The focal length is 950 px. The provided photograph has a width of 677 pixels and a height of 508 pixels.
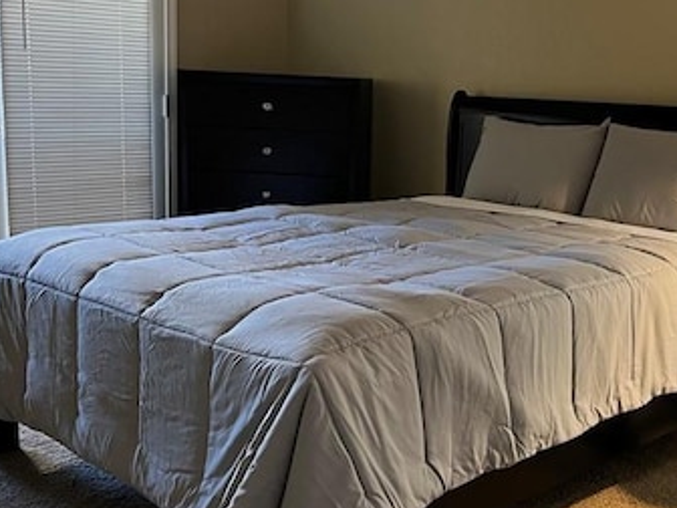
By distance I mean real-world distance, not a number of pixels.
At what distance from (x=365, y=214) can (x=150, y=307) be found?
4.18 ft

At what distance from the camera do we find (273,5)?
16.5 ft

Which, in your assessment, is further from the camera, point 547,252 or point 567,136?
point 567,136

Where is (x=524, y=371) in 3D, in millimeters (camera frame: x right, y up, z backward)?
(444, -281, -2227)

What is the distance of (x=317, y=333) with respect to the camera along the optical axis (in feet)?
6.23

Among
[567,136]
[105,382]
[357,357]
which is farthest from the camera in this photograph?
[567,136]

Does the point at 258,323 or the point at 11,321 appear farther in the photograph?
the point at 11,321

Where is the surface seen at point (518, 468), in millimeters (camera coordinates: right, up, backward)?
(446, -531, -2310)

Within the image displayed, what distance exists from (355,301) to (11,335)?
1.14 m

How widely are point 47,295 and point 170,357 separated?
1.95 feet

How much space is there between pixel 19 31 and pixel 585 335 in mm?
2924

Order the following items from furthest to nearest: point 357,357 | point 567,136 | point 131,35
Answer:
point 131,35
point 567,136
point 357,357

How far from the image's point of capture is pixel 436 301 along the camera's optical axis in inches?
84.4

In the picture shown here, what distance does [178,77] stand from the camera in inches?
182

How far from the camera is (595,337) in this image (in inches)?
95.7

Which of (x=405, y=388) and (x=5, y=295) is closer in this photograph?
(x=405, y=388)

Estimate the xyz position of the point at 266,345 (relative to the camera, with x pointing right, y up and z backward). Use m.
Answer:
(-0.14, -0.18, -1.91)

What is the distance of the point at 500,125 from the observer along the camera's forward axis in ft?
12.5

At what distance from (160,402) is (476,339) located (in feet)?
2.35

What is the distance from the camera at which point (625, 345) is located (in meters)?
2.53

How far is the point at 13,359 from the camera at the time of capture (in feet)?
8.92

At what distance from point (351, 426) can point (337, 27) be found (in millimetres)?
3377

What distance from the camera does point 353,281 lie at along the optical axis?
2327 millimetres
